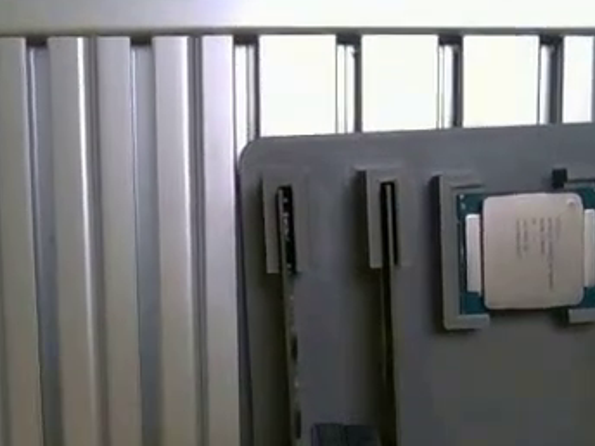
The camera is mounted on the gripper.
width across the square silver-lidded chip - 3.7 cm
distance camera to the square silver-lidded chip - 24.9 cm
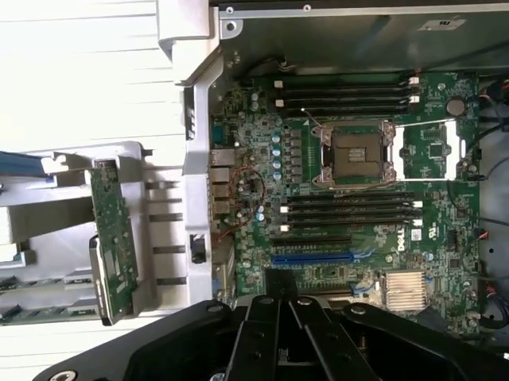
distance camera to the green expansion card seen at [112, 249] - 31.8 cm
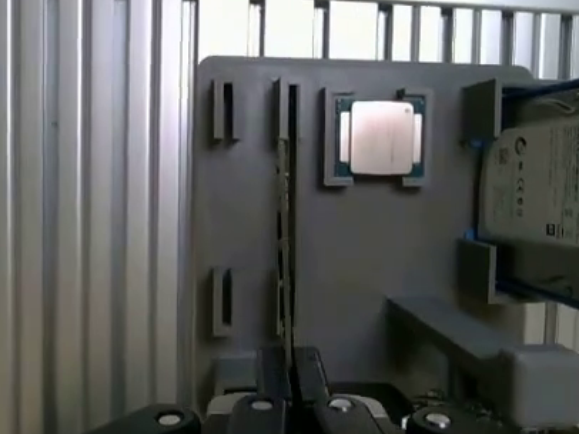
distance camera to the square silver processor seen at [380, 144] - 32.1 cm
